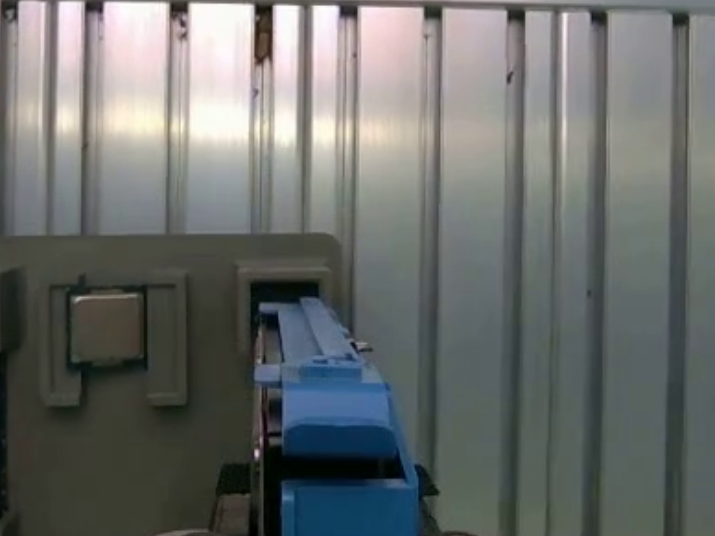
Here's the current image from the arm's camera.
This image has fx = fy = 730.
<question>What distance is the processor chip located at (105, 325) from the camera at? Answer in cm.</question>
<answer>31.8 centimetres.</answer>
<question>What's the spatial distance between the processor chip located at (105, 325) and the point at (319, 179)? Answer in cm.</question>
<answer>11.8 centimetres.</answer>
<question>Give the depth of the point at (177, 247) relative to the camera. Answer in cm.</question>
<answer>32.8 centimetres.</answer>
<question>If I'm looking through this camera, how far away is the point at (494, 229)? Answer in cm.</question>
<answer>35.7 centimetres.</answer>
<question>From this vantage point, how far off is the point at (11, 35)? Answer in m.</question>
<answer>0.324 metres.</answer>
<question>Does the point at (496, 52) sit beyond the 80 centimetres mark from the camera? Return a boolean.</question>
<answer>False</answer>
